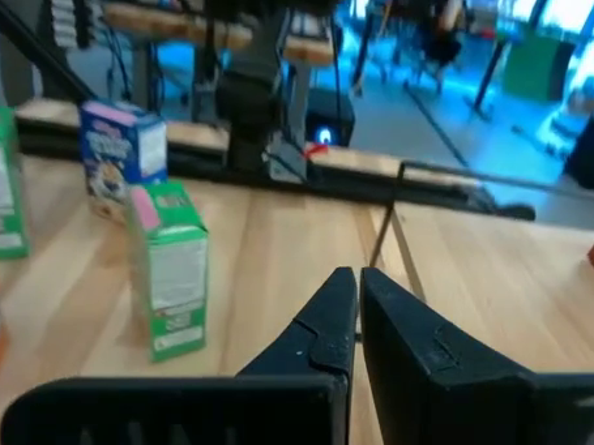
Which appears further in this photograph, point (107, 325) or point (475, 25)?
point (475, 25)

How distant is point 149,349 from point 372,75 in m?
4.018

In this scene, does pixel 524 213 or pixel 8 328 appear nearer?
pixel 8 328

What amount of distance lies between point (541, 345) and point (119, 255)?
1.246 feet

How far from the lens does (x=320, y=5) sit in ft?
0.943

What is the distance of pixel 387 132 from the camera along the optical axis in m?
3.344

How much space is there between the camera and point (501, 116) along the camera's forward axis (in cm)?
399.4

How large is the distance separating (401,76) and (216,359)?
4047 mm

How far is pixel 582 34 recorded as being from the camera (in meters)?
3.640

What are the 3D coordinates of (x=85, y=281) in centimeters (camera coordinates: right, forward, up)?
(-19.3, 40.2, -5.4)

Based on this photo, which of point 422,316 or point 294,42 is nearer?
point 422,316

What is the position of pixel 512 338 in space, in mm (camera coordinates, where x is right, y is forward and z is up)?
(112, 212, -60)

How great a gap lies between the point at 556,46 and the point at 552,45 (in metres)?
0.039

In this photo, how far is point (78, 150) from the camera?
581 mm

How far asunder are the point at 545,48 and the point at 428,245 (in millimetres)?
4454

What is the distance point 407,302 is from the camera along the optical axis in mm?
83

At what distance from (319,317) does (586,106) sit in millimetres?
4675

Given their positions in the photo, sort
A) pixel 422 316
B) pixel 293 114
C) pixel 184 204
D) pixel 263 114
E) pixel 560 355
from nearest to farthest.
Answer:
pixel 422 316
pixel 560 355
pixel 184 204
pixel 263 114
pixel 293 114

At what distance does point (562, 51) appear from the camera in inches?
147.66

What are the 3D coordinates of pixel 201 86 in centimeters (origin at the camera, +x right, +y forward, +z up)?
(-60.9, 277.9, 87.7)

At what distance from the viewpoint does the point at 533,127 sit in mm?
3749

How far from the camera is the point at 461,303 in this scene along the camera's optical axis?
0.230 m

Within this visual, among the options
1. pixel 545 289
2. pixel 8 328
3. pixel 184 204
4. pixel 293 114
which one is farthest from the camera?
pixel 293 114
